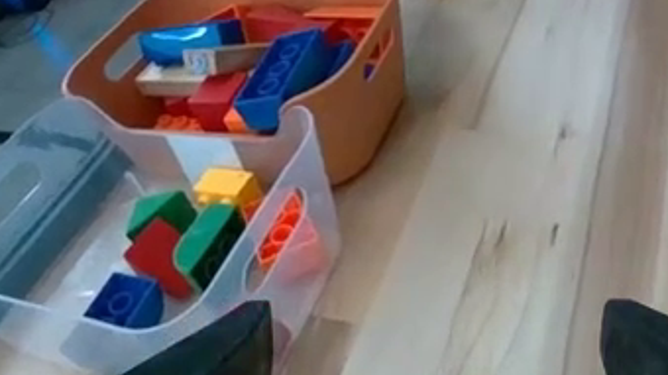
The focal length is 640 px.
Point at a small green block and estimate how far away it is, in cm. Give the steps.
Position in the image: (207, 242)
Endpoints: (185, 276), (230, 207)
Size in pixels = sqrt((230 - 185)^2 + (276 - 207)^2) = 82 px
True size: about 4.5 cm
Depth = focal length * true size / size in pixels = 640 * 4.5 / 82 = 35.1 cm
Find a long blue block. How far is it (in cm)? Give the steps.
Position in the image: (164, 42)
Endpoints: (140, 50), (243, 36)
Size in pixels = sqrt((243 - 140)^2 + (50 - 36)^2) = 104 px
True size: about 7.5 cm
Depth = focal length * true size / size in pixels = 640 * 7.5 / 104 = 46.2 cm
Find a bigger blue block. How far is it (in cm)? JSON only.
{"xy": [128, 305], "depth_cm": 33.1}
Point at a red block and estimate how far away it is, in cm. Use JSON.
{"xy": [150, 254], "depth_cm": 35.0}
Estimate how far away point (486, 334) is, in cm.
29.7
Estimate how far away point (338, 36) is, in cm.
40.2
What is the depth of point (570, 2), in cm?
47.1
